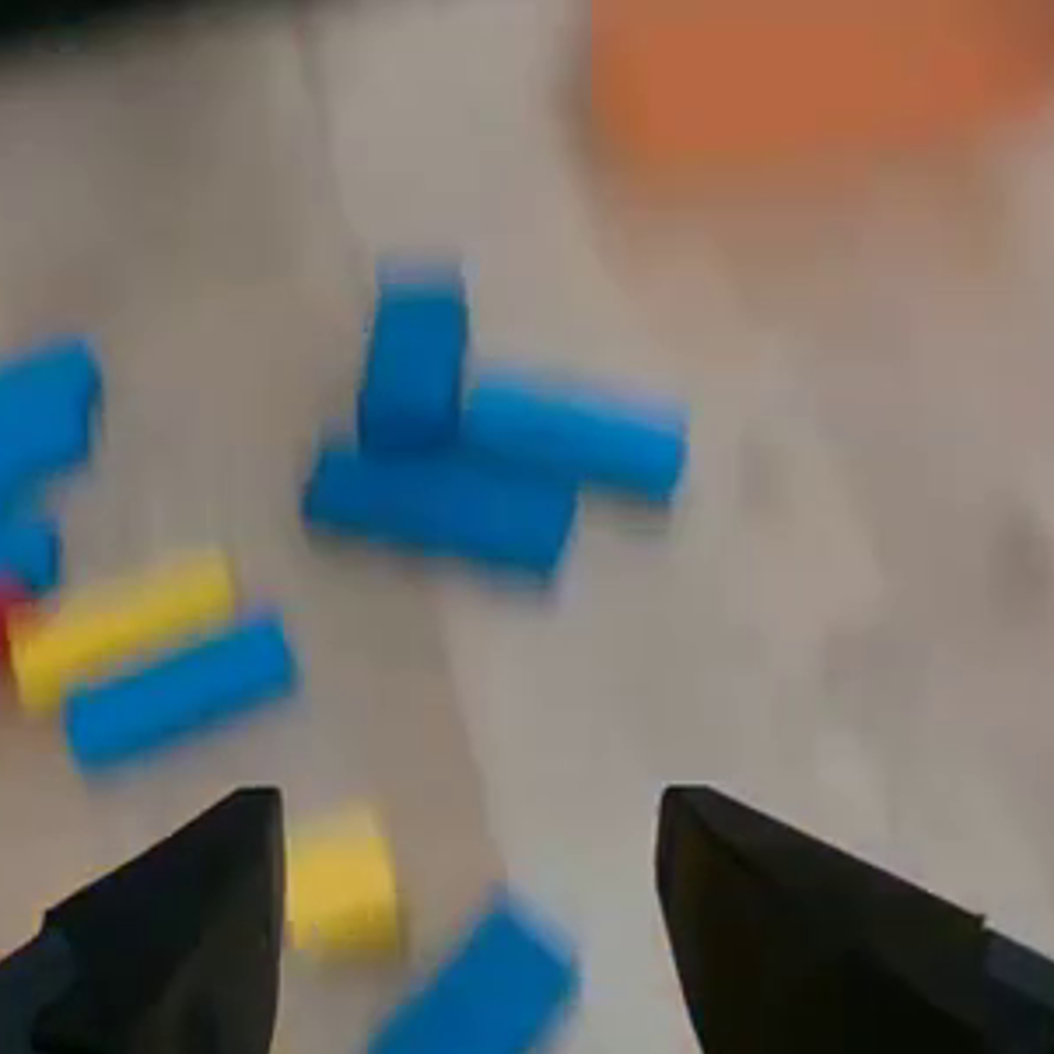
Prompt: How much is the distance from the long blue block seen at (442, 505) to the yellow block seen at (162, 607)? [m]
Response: 0.098m

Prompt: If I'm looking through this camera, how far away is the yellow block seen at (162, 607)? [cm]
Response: 37.2cm

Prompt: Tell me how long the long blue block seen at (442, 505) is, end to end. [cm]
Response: 8.8cm

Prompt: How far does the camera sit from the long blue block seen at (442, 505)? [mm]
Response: 375mm

